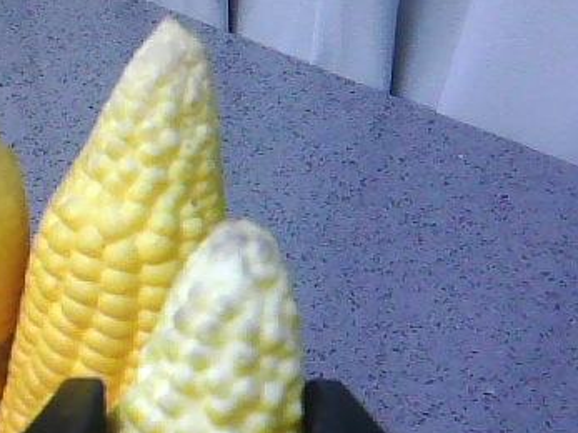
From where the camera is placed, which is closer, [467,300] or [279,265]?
[279,265]

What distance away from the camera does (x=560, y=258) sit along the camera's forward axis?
0.41m

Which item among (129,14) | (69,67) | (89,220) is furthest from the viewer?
(129,14)

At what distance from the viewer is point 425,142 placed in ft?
1.53

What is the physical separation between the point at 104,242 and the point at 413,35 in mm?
367

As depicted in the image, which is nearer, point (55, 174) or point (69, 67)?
point (55, 174)

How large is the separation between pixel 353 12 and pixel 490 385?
0.736 ft

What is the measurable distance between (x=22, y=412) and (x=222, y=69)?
14.91 inches

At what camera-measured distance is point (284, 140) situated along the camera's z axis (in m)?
0.46

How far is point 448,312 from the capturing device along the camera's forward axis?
38.2cm

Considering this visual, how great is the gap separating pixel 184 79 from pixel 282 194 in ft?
0.96

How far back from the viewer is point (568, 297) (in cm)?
39.3

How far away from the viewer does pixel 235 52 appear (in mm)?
525

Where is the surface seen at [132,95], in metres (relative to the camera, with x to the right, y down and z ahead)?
(-0.027, -0.021, 0.140)

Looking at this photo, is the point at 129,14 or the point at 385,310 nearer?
the point at 385,310

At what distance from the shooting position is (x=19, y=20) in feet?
1.78

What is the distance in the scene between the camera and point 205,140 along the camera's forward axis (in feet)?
0.47

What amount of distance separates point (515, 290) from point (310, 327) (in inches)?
3.88

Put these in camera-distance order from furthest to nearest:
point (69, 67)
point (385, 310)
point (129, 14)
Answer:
point (129, 14) > point (69, 67) > point (385, 310)

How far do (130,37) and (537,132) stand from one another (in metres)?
0.26

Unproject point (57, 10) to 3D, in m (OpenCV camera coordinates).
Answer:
(-0.158, -0.141, 0.552)

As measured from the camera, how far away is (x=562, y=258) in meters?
0.41

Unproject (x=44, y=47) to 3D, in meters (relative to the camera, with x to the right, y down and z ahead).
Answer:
(-0.158, -0.110, 0.522)
